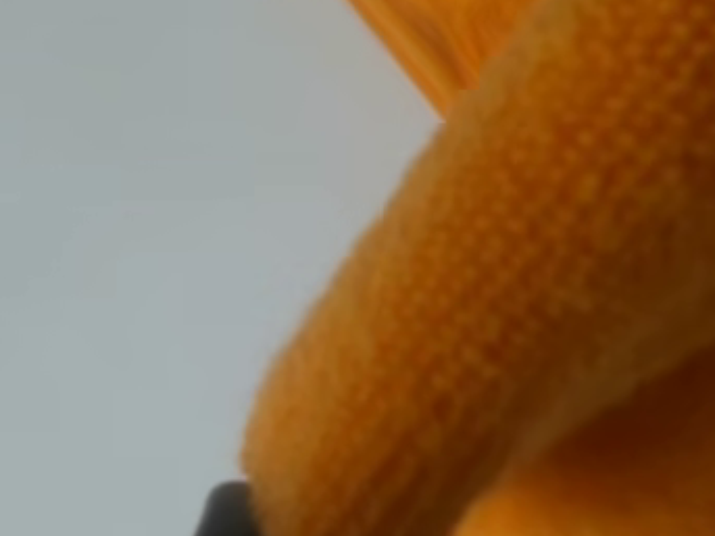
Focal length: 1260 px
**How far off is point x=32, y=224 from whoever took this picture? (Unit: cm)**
That's 30.5cm.

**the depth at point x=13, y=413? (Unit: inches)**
It's roughly 12.5in from the lens.

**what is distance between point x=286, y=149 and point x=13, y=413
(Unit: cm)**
It's about 11.1cm.

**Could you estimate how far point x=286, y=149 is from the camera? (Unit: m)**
Somewhere near 0.261m.

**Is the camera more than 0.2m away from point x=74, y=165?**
yes

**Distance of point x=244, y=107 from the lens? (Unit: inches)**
Estimated at 10.5in.

